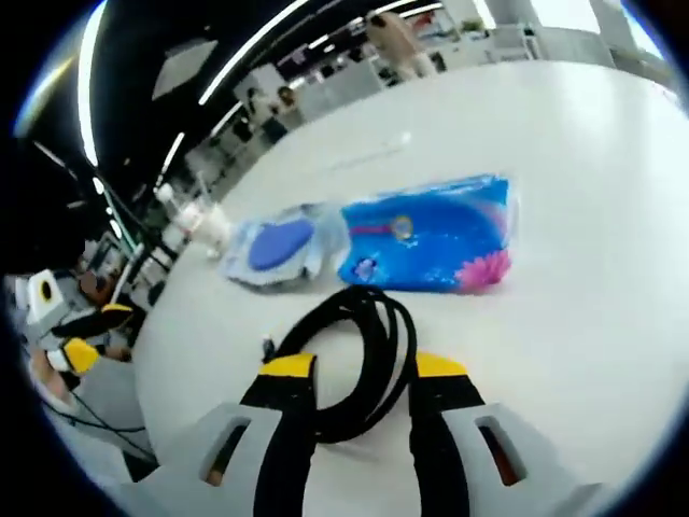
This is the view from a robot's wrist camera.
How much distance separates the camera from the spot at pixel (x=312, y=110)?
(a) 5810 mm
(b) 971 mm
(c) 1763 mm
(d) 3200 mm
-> b
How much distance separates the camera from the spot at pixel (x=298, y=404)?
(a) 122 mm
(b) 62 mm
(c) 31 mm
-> b
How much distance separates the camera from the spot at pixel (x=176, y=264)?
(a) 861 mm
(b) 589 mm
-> b
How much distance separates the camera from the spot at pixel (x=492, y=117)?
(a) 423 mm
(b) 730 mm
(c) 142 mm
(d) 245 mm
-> d
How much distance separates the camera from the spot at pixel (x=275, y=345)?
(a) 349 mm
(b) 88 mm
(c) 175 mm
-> c
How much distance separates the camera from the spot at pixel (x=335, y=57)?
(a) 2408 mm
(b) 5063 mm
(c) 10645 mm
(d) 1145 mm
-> a
